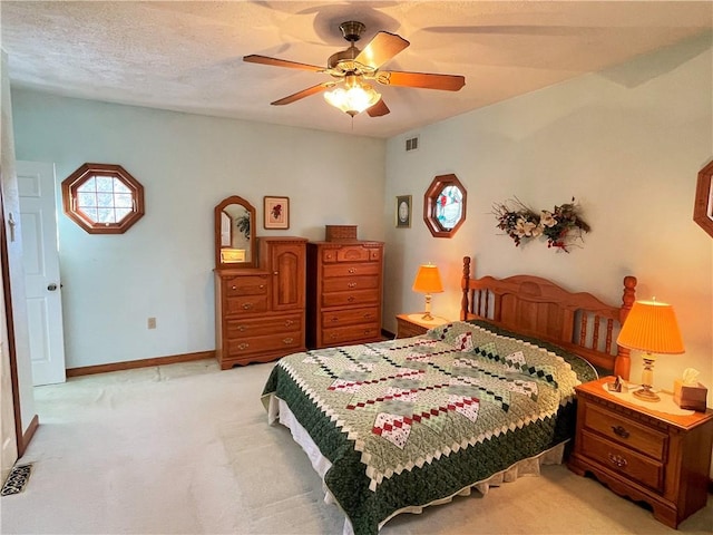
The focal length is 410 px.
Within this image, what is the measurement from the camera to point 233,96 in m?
3.56

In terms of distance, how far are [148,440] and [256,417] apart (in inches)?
30.0

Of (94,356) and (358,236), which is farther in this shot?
(358,236)

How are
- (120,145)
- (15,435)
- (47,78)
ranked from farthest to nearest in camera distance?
(120,145), (47,78), (15,435)

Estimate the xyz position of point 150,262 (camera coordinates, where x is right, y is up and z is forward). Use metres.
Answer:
(-2.13, 0.05, 4.20)

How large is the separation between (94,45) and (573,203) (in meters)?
3.45

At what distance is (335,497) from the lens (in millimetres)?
1899

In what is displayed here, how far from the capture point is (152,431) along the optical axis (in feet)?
9.75

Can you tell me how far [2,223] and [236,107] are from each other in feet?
7.09

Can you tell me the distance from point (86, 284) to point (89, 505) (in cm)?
239

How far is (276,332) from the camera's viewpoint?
14.6 feet

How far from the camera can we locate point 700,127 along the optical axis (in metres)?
2.36

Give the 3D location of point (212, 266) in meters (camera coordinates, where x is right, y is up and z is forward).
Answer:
(-1.59, 0.01, 4.48)

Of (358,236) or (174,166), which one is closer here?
(174,166)

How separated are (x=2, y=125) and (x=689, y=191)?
428 centimetres

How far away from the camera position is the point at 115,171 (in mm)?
3953

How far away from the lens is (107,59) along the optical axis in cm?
277

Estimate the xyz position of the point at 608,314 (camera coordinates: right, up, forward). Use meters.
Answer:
(1.72, -0.32, 2.76)

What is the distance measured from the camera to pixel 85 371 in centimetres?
400

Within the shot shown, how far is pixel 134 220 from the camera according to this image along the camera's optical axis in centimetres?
405

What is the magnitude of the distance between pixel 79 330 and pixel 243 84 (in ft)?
9.32

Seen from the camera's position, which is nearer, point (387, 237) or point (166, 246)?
point (166, 246)

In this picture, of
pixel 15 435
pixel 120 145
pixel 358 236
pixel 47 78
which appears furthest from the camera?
pixel 358 236
